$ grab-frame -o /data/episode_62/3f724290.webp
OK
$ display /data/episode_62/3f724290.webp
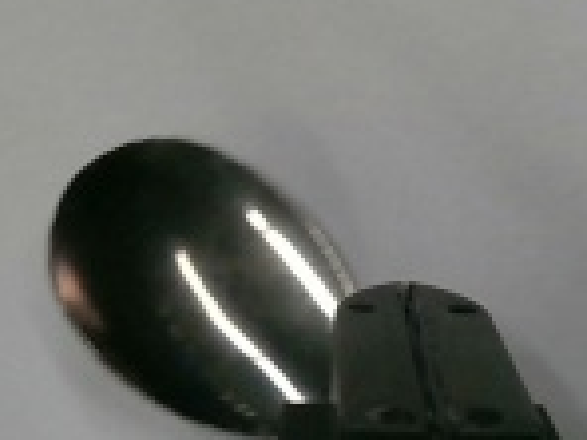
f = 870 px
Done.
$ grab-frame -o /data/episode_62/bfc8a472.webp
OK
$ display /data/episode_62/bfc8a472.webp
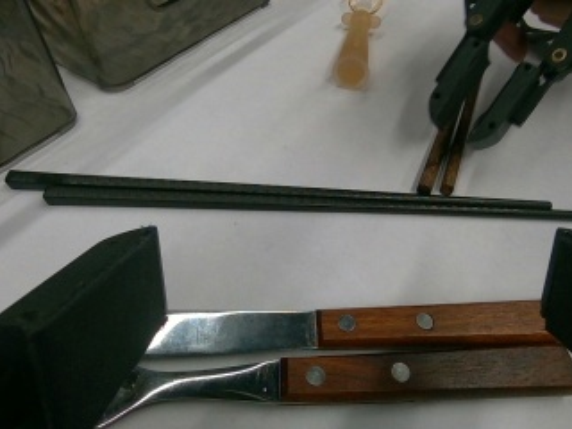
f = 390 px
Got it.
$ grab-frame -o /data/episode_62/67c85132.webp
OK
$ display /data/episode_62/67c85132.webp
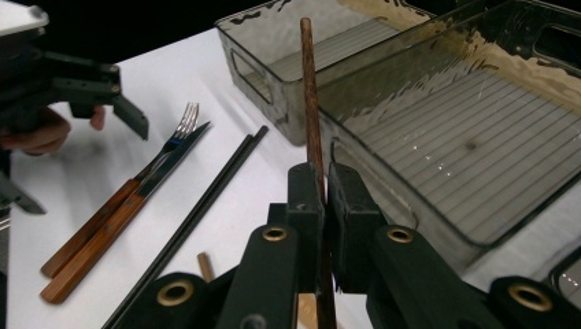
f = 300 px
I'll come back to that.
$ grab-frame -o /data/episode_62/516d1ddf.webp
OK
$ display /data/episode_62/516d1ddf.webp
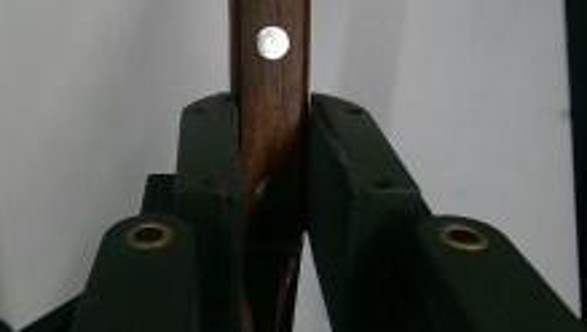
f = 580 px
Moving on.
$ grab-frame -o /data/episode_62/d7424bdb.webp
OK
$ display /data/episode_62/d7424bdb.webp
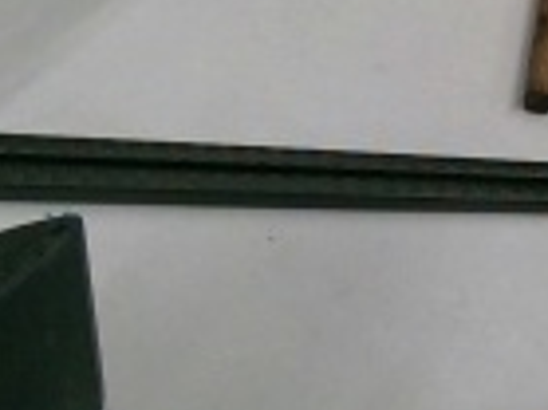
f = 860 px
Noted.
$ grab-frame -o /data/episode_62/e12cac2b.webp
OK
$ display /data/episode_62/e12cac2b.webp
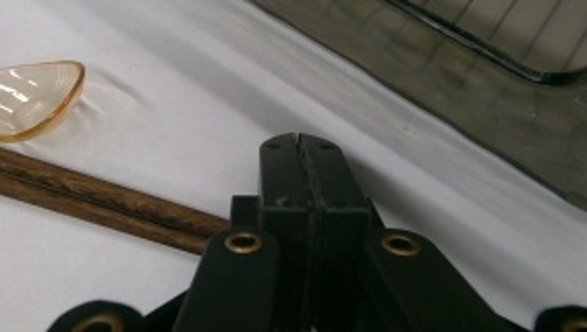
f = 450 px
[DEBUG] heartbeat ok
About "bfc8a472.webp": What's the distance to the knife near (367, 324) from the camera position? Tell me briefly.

The depth is 127 mm.

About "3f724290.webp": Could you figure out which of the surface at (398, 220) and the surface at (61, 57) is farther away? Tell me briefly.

That's the surface at (61, 57).

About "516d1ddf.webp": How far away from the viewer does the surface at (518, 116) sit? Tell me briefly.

That's 187 mm.

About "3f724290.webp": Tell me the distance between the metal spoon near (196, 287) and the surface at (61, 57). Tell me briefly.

Around 68 mm.

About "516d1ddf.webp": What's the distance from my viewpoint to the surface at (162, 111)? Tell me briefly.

Estimated at 170 mm.

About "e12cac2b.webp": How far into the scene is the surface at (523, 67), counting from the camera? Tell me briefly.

Depth: 93 mm.

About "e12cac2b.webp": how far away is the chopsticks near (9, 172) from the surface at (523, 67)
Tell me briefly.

They're about 122 mm apart.

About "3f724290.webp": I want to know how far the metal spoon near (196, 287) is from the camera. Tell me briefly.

Its depth is about 112 mm.

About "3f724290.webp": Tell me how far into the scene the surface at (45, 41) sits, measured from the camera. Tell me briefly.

That's 162 mm.

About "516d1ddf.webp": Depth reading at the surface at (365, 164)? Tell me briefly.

Approximately 81 mm.

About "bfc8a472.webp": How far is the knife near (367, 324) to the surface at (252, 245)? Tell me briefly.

approx 55 mm

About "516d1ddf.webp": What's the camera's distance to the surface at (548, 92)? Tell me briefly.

191 mm from the camera.

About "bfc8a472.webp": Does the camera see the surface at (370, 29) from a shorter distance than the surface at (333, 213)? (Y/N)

N

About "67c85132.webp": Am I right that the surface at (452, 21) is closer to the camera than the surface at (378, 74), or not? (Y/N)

N

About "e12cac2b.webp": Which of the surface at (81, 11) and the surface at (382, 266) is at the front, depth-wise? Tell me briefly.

Pretty sure it's the surface at (382, 266).

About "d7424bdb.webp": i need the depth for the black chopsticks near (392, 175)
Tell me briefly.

It's roughly 168 mm from the lens.

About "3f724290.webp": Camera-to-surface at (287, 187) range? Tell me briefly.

About 141 mm from the camera.

